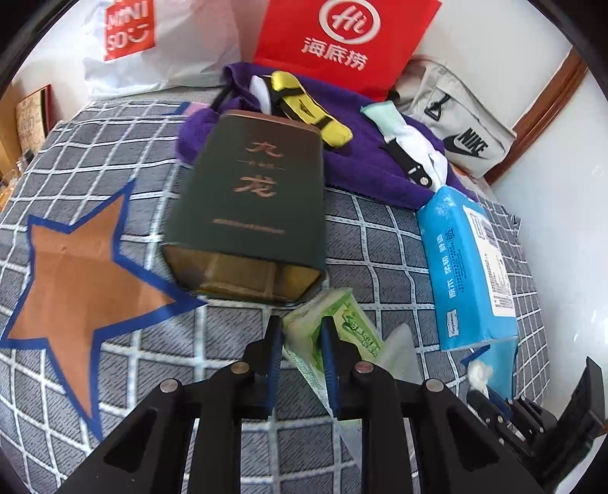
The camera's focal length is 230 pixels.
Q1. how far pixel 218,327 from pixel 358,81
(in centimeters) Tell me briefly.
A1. The Euclidean distance from pixel 218,327 to pixel 358,81 measures 38.1 centimetres.

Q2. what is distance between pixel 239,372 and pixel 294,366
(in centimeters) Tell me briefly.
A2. A string stretched from pixel 239,372 to pixel 294,366 would measure 7.0 centimetres.

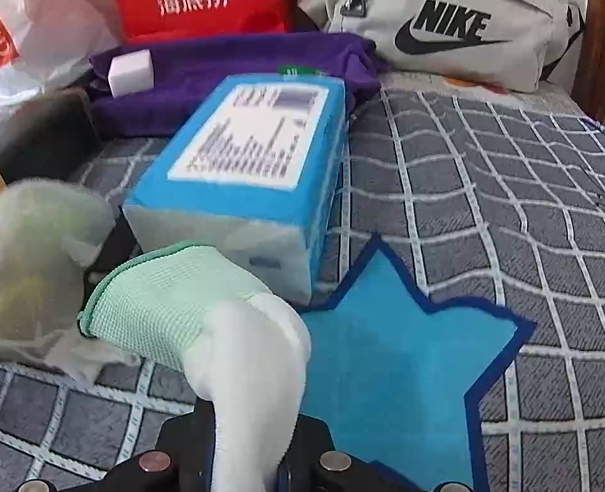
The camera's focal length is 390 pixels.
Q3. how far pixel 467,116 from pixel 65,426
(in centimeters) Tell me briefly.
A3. The Euclidean distance from pixel 467,116 to pixel 65,426 measures 40.4 centimetres.

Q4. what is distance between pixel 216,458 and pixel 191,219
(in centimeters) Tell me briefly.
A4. A string stretched from pixel 216,458 to pixel 191,219 would measure 11.4 centimetres.

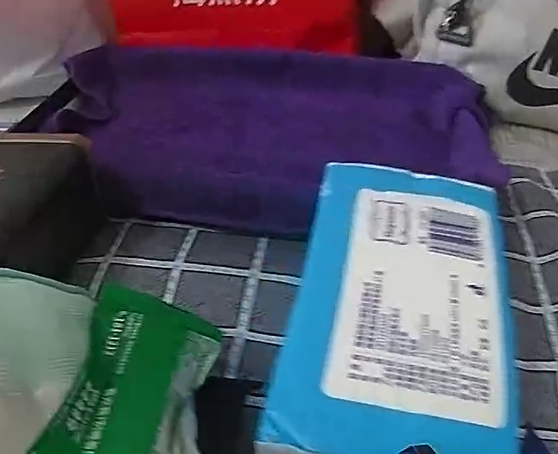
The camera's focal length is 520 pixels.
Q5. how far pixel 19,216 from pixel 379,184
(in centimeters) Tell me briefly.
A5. The Euclidean distance from pixel 19,216 to pixel 379,184 measures 17.4 centimetres.

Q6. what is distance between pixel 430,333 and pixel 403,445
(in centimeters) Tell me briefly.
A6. A string stretched from pixel 430,333 to pixel 403,445 would measure 4.5 centimetres.

